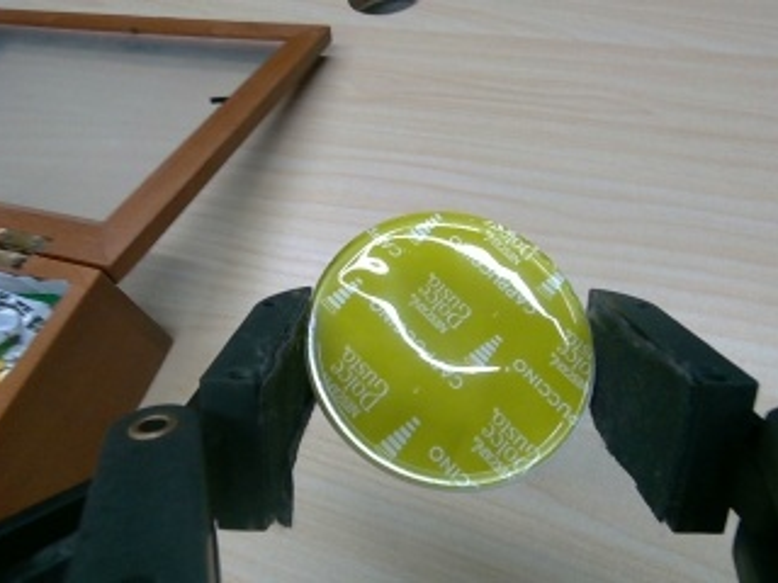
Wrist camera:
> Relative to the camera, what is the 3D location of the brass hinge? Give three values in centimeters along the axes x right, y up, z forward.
-13.8, 1.6, 18.4
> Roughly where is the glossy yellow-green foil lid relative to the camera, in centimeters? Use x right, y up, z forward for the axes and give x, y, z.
0.8, -0.9, 8.4
